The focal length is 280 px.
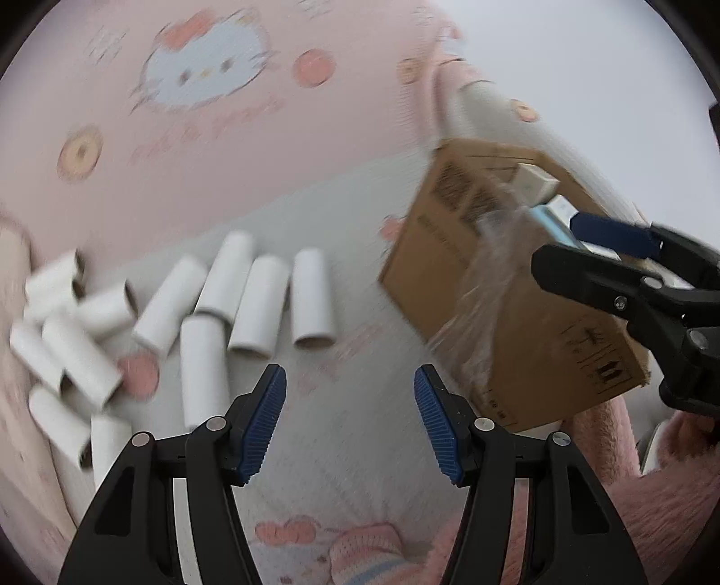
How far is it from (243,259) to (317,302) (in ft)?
0.318

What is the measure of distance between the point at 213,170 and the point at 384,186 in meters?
0.265

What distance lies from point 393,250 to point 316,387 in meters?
0.164

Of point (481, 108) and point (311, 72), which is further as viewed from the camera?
point (481, 108)

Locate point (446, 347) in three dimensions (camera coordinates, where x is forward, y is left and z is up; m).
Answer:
(0.278, -0.092, -0.048)

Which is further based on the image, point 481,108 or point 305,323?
point 481,108

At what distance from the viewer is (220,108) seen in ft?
0.800

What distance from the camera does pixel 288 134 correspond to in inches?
12.02

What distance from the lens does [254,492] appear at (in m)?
0.193

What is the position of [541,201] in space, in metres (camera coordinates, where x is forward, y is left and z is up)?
(0.295, -0.246, 0.135)

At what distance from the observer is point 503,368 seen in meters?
0.219

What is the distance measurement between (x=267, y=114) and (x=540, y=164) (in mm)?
398

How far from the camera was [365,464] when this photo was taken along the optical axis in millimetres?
235

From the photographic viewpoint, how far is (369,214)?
1.328ft

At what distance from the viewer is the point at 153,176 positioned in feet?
0.800

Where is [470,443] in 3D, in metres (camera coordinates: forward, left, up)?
(0.070, -0.034, -0.042)

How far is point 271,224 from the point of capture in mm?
344

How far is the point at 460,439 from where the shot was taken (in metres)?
0.070

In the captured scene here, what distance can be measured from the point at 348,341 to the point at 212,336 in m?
0.142

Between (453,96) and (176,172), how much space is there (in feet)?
1.518
